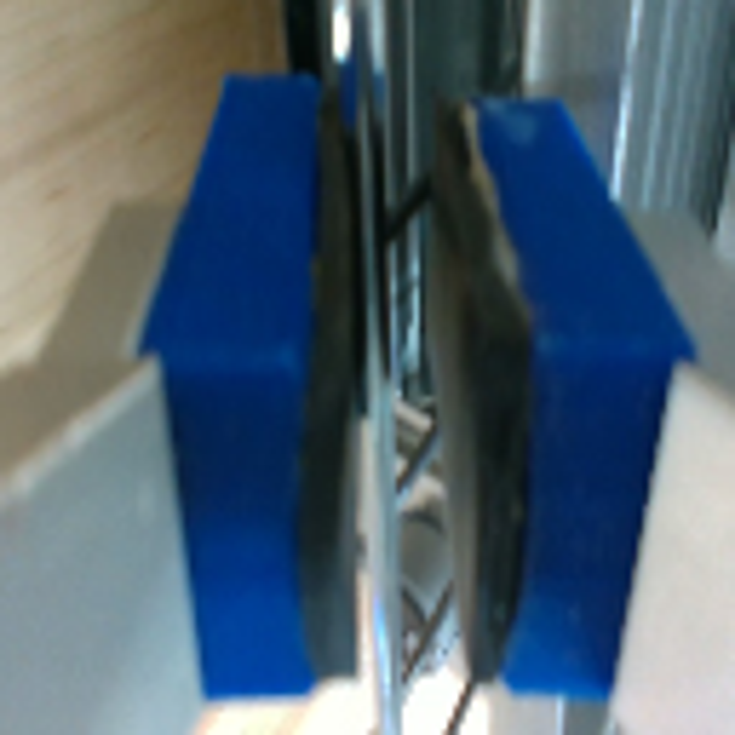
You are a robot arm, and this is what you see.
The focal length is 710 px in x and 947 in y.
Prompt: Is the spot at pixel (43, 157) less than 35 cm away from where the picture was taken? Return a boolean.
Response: true

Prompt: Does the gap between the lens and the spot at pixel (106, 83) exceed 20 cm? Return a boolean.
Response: false

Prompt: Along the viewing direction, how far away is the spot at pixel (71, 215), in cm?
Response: 15.5 cm

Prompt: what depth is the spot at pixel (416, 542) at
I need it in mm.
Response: 254 mm

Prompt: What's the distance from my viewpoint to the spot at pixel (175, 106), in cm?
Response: 17.1 cm

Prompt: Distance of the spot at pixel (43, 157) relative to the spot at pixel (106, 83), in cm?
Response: 1.9 cm

